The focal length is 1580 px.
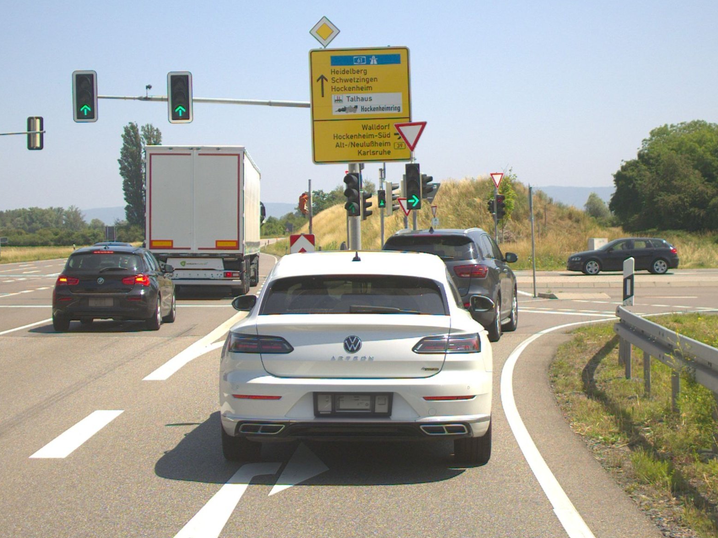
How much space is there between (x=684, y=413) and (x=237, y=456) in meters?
4.80

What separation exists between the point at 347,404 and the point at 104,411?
4.91 meters

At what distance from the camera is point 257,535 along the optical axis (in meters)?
8.27

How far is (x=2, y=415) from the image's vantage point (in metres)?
13.8

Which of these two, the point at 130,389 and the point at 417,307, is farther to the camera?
the point at 130,389

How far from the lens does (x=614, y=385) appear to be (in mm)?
17024

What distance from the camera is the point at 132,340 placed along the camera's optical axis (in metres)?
23.5

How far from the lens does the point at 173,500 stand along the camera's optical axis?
927 centimetres

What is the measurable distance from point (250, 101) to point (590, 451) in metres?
31.1

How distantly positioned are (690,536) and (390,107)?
33.6 meters

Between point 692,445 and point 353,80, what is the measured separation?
100 feet

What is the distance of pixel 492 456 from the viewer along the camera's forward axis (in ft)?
31.8

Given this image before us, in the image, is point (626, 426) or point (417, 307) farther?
point (626, 426)

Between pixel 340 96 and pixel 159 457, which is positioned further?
pixel 340 96

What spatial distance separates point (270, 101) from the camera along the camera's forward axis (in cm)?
4175

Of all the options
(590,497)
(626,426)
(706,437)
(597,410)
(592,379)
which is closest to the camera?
(590,497)

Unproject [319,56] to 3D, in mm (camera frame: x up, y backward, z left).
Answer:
(5539, -41349, 1034)

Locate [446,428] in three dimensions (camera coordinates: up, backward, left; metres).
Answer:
(-0.99, -9.86, -0.54)

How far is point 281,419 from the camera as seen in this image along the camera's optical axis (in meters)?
9.59

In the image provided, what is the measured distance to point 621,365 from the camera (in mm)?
19321

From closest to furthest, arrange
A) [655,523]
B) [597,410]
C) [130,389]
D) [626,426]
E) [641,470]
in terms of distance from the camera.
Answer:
[655,523], [641,470], [626,426], [597,410], [130,389]

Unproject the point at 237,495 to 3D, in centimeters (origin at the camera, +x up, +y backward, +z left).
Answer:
(-135, -942, 73)

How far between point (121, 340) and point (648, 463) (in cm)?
1398
